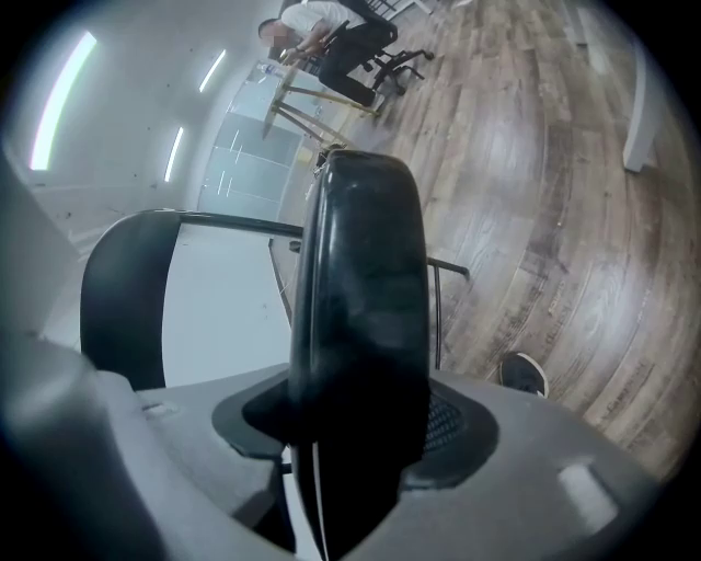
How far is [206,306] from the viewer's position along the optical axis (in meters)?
1.413

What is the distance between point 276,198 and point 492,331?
200.64 inches

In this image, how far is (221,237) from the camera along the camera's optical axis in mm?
3549

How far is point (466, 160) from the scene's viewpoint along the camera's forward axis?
0.468 metres

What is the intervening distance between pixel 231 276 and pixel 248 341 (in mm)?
1363

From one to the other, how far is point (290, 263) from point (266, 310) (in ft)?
2.542

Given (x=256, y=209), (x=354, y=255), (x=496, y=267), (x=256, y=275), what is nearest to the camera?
(x=354, y=255)

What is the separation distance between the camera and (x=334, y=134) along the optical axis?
32.09 inches

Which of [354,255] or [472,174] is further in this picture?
[472,174]

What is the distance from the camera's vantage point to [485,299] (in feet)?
1.379

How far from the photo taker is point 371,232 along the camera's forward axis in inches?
2.83

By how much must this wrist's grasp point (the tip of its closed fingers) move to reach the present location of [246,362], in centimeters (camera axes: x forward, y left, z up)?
(98.0, 81.1, -57.2)

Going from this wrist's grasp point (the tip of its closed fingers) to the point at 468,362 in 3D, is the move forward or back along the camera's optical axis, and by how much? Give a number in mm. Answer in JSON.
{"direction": "forward", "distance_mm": 328}

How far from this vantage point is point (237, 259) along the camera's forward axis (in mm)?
2774

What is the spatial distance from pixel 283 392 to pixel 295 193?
3.402m

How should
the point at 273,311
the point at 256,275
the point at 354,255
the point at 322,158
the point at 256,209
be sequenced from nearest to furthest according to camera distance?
the point at 354,255, the point at 322,158, the point at 273,311, the point at 256,275, the point at 256,209

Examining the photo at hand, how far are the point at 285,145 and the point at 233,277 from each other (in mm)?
3894

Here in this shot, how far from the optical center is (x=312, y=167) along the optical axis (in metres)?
2.122

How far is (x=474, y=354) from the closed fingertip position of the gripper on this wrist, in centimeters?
53.2

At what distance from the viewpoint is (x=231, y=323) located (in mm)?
1374

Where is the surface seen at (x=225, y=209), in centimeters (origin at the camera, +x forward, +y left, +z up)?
(352.7, 335.1, 191.3)

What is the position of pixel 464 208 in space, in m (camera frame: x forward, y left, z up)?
(0.486, -0.398, 0.258)

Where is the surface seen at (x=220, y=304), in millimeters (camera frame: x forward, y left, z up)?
(1543, 1456, -244)

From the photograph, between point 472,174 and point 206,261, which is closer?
point 472,174

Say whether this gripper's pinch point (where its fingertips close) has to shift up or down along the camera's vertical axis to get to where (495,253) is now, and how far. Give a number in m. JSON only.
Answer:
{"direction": "up", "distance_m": 0.139}

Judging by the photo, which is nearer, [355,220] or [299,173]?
[355,220]

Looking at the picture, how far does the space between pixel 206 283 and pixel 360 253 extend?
2528mm
